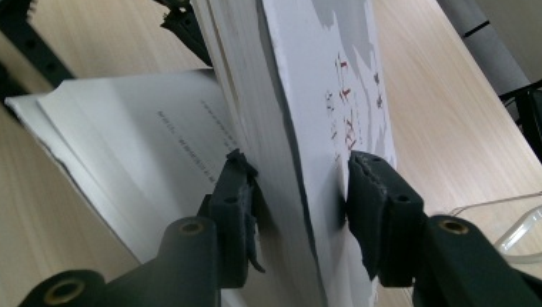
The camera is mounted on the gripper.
Which is the closer of the two, the spot at pixel (528, 10) or the spot at pixel (247, 6)?
=> the spot at pixel (247, 6)
Which is the closer of the two, the spot at pixel (471, 42) or the spot at pixel (237, 60)?
=> the spot at pixel (237, 60)
Which is the closer of the two, the spot at pixel (116, 250) or the spot at pixel (375, 246)?
=> the spot at pixel (375, 246)
